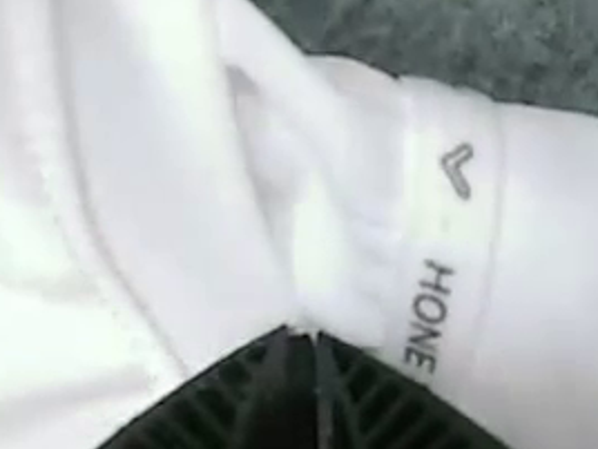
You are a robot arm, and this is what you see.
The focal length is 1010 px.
Prompt: Estimate the distance that separates the collar seen at [554, 262] and the spot at pixel [592, 110]. Give it in cm.
Response: approx. 2.3 cm

Prompt: For this image, determine the depth of the spot at pixel [556, 179]. Give it in cm.
Response: approx. 12.3 cm

Prompt: distance camera the spot at pixel [306, 398]
Give it in cm.
Response: approx. 12.4 cm

Prompt: Tell me the distance from the camera to the collar seen at [554, 262]. Give it in cm.
Response: approx. 12.3 cm

